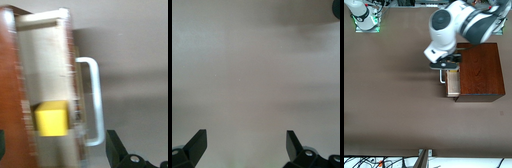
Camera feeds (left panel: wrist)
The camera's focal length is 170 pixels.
Query: If you want to line up with the white handle at <94, 100>, is it a left or a right move?
Result: Right.
Query: Looking down the gripper's axis, how far ahead of the tips is the yellow block at <51, 118>? Use inches.
Result: 5.2 in.
Query: How far is the yellow block at <51, 118> displaced sideways from the gripper fingers? Use inches.
Result: Left: 0.6 in.
Query: Looking down the gripper's axis, how far ahead of the tips is the white handle at <94, 100>? Use inches.
Result: 11.6 in.
